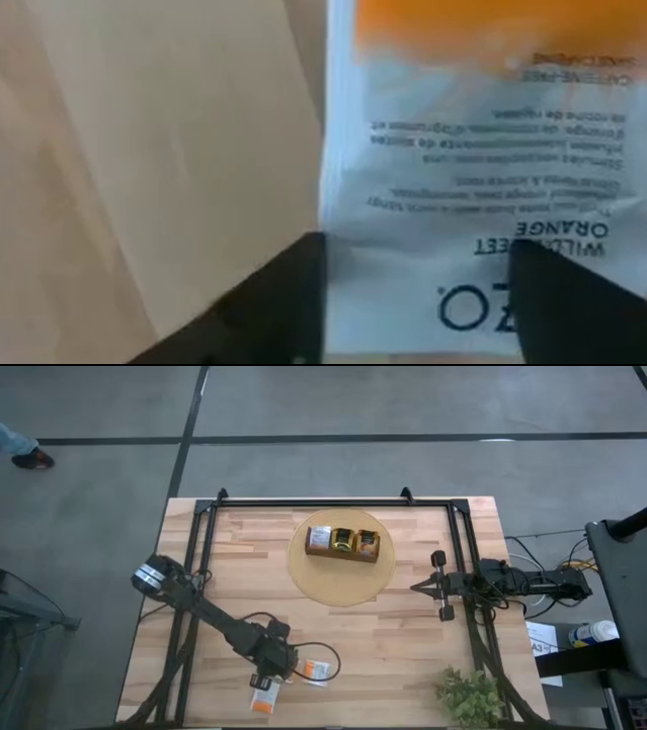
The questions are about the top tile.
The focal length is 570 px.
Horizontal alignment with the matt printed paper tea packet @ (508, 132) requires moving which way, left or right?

right

